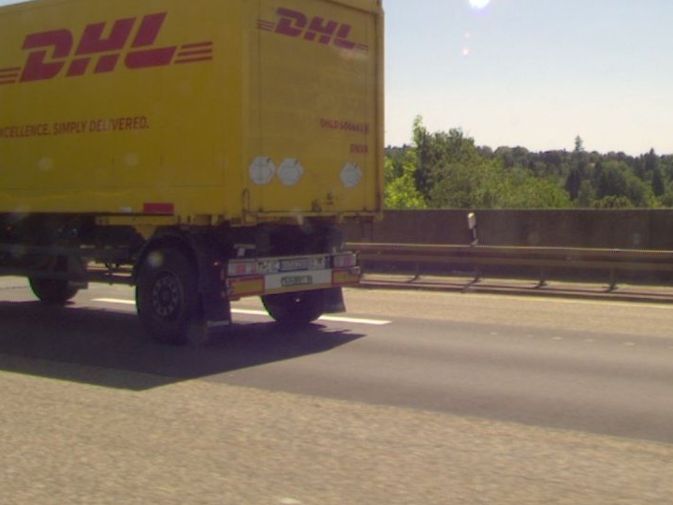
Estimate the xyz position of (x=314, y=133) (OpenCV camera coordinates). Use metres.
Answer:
(-0.22, -1.30, 10.45)

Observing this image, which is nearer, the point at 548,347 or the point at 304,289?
the point at 548,347

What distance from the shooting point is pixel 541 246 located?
1713cm

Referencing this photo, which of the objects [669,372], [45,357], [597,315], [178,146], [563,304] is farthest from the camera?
[563,304]

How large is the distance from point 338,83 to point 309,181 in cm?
123

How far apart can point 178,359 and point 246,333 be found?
1.92 meters

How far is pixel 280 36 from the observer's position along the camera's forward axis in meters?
9.95

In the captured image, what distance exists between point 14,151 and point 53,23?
5.56ft

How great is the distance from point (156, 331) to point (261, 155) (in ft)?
9.83

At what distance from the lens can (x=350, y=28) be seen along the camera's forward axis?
1090cm

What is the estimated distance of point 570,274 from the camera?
55.0 feet

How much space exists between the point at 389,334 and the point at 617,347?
9.00ft

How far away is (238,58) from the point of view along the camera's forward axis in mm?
9724

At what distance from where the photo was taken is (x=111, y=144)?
1104 centimetres

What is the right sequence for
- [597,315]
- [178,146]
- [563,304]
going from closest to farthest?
[178,146] → [597,315] → [563,304]

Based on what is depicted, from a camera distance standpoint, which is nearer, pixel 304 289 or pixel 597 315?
pixel 304 289

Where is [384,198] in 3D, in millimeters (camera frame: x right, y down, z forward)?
(618, -656, 11557)

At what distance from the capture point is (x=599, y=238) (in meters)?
16.4

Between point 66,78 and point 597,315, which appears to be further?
point 597,315

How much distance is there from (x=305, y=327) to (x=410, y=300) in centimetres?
352

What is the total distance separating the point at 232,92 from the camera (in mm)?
9809

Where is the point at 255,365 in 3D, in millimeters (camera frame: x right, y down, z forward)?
(-761, 1047, 9068)

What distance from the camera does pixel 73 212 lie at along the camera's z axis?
39.0 ft
